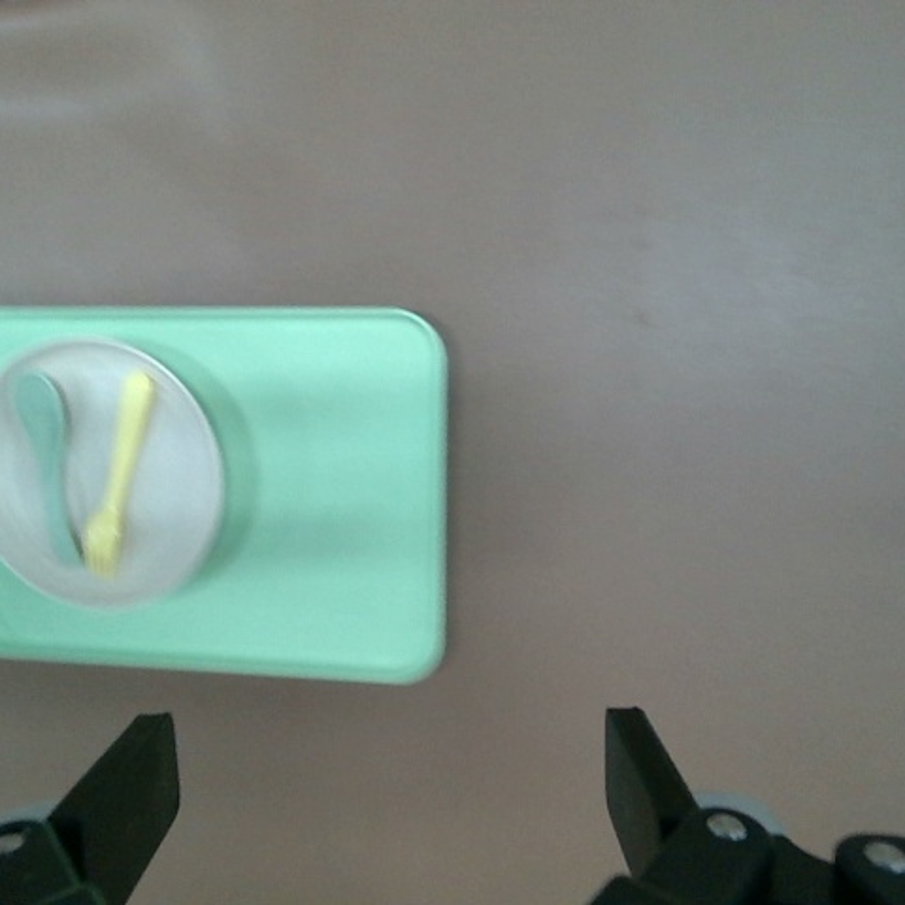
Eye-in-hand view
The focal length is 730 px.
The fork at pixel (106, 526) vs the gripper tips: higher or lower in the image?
higher

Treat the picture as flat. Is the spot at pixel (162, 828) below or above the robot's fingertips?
below

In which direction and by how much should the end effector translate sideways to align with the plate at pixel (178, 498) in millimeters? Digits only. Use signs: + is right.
-178

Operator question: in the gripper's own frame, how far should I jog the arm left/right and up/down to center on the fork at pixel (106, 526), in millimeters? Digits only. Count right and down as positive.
[-231, 36]

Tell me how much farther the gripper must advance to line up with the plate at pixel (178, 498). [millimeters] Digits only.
373

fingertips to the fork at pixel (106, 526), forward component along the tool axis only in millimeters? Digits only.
371

